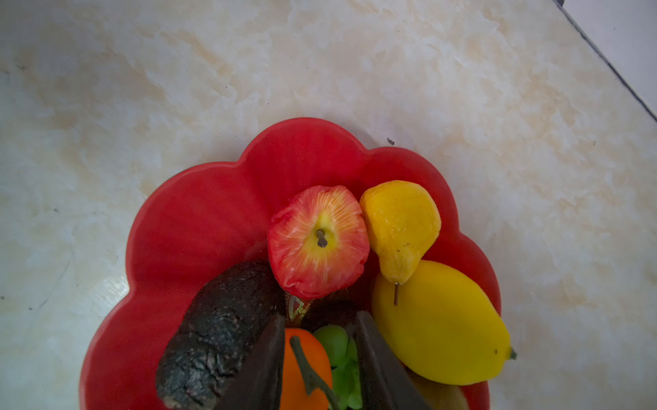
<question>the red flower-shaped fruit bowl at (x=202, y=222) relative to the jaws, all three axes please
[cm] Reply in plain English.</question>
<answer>7.8 centimeters to the left, 0.7 centimeters up and 6.5 centimeters forward from the fingertips.</answer>
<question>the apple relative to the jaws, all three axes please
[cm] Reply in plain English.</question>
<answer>0.2 centimeters to the left, 0.8 centimeters up and 4.3 centimeters forward from the fingertips.</answer>
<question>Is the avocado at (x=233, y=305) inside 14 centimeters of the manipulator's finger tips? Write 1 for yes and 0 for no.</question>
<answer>1</answer>
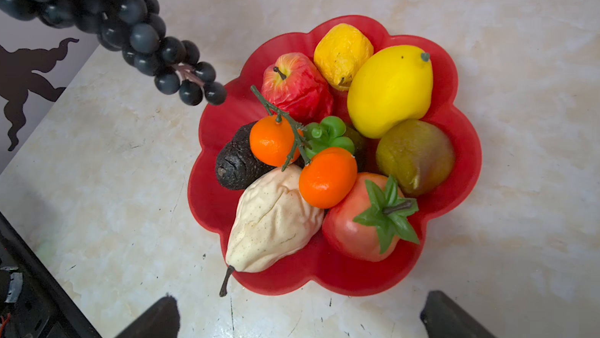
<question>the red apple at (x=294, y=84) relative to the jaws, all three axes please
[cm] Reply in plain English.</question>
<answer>0.9 centimeters to the left, 4.4 centimeters up and 17.6 centimeters forward from the fingertips.</answer>
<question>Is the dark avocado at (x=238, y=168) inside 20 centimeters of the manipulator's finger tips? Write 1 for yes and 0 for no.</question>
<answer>1</answer>
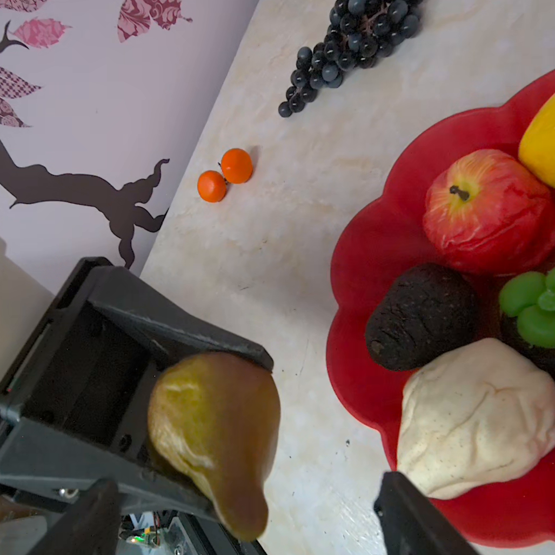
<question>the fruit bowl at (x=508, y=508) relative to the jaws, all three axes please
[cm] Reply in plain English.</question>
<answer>12.9 centimeters to the right, 8.5 centimeters down and 5.6 centimeters forward from the fingertips.</answer>
